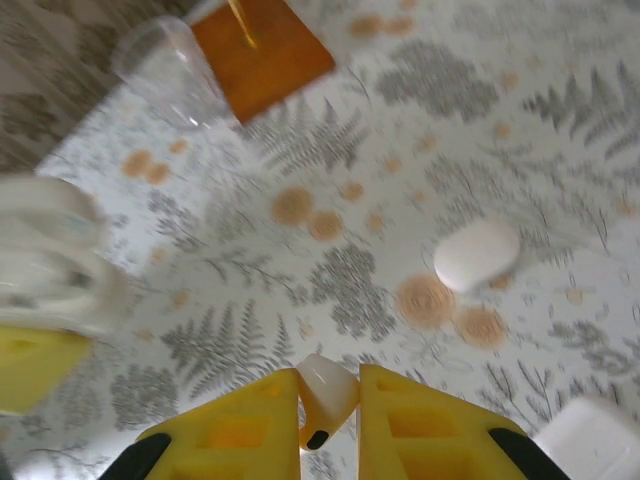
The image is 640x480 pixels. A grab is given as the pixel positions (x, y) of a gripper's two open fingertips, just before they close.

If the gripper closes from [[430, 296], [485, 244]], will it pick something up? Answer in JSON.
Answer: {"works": false, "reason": "finger_hits_object"}

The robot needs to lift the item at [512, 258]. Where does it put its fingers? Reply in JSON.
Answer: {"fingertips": [[453, 228], [499, 298]]}

